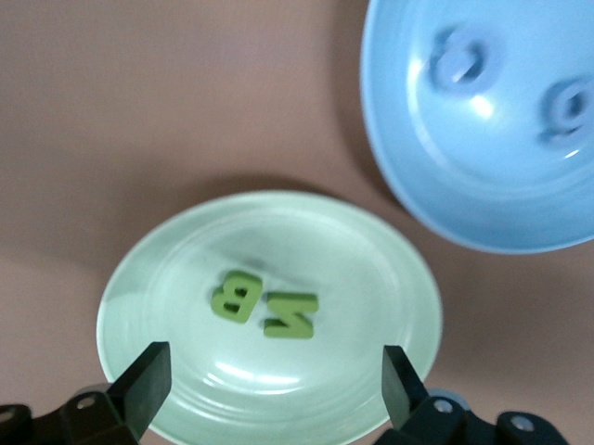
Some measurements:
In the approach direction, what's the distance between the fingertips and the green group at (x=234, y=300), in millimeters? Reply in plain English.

The fingertips would draw even with the green group at (x=234, y=300) after a forward move of 39 mm.

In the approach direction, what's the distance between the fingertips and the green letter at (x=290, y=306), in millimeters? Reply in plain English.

The fingertips would draw even with the green letter at (x=290, y=306) after a forward move of 42 mm.

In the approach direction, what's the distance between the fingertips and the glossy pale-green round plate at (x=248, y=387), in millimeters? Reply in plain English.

The fingertips would draw even with the glossy pale-green round plate at (x=248, y=387) after a forward move of 70 mm.

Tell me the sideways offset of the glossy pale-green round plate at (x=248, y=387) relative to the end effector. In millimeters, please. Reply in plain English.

To line the gripper up with the glossy pale-green round plate at (x=248, y=387), it needs to move 24 mm to the left.

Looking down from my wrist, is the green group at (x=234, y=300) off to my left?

Yes

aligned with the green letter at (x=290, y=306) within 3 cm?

Yes

